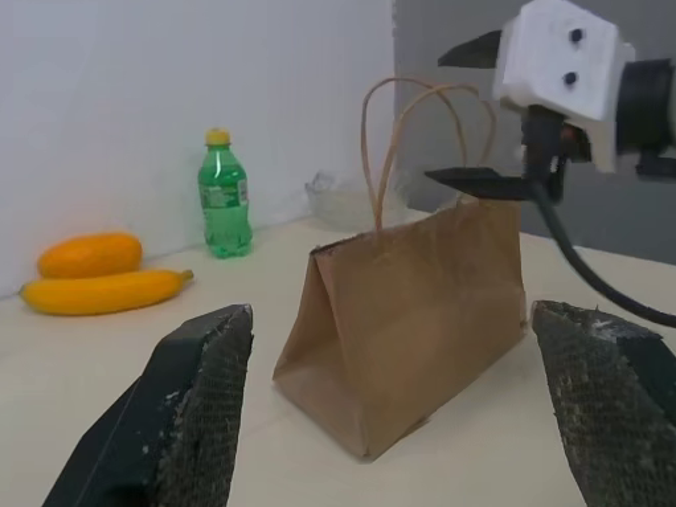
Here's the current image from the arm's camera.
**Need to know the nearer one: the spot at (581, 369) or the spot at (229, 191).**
spot at (581, 369)

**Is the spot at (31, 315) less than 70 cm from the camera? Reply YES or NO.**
YES

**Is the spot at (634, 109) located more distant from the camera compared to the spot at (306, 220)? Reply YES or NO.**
NO

